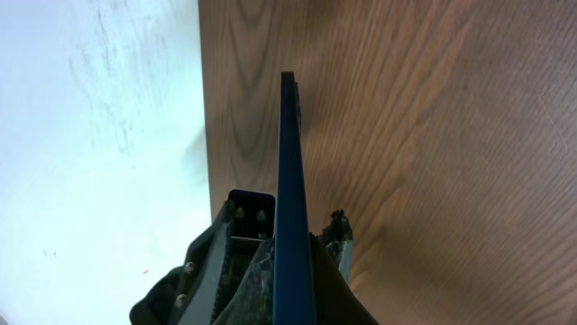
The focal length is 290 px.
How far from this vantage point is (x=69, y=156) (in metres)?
0.370

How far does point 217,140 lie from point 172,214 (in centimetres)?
17.3

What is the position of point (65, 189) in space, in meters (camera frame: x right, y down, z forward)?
(-0.292, 0.037, 0.383)

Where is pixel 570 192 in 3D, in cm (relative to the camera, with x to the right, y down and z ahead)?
(24.4, 2.7, 24.9)

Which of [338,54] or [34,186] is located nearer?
[338,54]

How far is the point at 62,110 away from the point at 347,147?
0.345m

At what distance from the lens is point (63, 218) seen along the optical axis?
398mm

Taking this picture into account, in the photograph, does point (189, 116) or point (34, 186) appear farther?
point (189, 116)

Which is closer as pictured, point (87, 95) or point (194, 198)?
point (87, 95)

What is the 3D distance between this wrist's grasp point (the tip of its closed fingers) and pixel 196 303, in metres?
0.073

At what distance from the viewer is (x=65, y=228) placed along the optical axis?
1.336 ft

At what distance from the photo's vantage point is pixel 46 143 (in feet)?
1.127

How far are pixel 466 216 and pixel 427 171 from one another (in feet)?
0.202

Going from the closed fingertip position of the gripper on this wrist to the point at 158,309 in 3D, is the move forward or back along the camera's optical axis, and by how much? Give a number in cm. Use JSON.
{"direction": "forward", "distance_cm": 15.2}

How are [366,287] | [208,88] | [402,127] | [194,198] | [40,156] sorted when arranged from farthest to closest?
[194,198], [208,88], [366,287], [40,156], [402,127]

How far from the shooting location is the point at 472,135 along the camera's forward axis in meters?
0.276

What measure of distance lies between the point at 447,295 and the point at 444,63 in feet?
0.935

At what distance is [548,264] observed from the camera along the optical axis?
0.926 ft

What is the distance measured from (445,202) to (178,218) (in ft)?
1.561

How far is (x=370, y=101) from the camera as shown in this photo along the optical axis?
324mm

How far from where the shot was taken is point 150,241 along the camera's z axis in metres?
0.546

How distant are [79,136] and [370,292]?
1.531 ft

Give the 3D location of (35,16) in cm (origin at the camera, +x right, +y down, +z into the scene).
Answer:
(-24.9, -14.4, 28.9)

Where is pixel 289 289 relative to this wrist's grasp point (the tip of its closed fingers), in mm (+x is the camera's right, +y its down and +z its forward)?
(1, -5, -27)

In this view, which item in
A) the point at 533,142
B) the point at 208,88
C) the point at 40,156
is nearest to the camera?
the point at 533,142

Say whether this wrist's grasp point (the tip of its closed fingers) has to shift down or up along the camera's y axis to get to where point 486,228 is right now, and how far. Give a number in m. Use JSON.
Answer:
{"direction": "down", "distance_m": 0.036}

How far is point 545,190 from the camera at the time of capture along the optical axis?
0.849 ft
